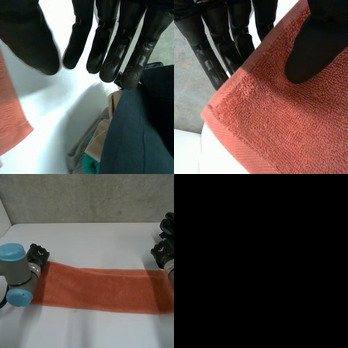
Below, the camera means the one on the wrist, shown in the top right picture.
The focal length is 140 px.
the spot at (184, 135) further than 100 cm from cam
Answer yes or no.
No.
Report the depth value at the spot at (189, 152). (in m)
0.463 m.
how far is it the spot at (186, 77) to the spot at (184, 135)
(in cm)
22.4 cm.
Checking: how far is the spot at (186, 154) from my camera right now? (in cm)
44.8 cm.
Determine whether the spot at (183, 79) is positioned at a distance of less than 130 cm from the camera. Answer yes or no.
Yes.
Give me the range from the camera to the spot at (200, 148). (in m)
0.502 m.
